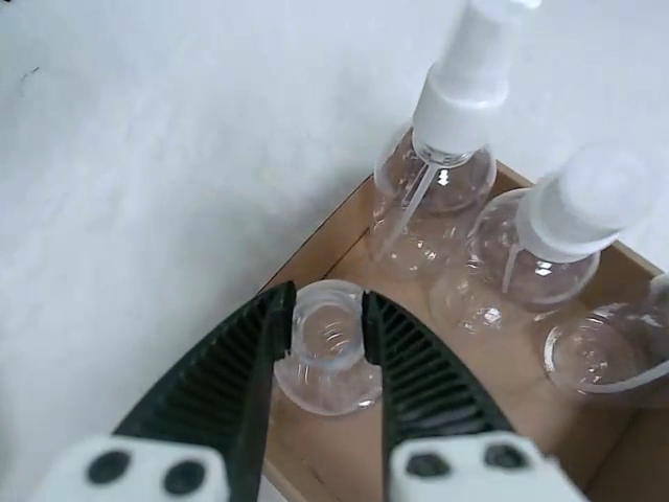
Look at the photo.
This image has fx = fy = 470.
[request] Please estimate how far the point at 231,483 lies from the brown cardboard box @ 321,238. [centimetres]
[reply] approximately 13.9 centimetres
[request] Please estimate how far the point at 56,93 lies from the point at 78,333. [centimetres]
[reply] approximately 15.9 centimetres
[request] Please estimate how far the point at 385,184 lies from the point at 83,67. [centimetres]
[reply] approximately 23.9 centimetres
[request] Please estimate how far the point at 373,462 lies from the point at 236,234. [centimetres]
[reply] approximately 13.3 centimetres
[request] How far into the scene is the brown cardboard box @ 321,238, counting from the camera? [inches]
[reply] approximately 8.1 inches
